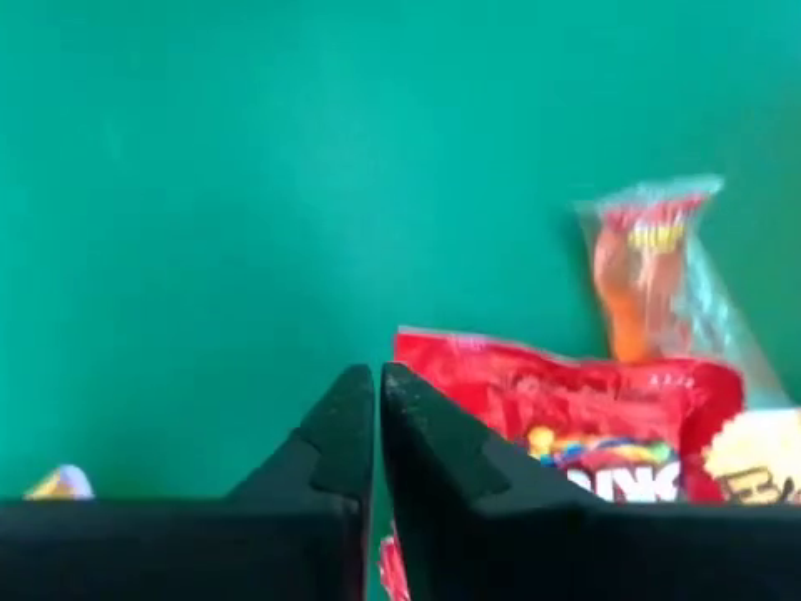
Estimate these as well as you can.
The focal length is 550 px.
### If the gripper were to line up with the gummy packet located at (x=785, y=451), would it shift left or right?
right

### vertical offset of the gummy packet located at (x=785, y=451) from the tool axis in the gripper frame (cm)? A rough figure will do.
down 2 cm

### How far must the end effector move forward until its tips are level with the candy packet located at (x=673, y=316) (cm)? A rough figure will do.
4 cm

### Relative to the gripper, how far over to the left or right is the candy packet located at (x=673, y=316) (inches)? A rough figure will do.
right 3 in

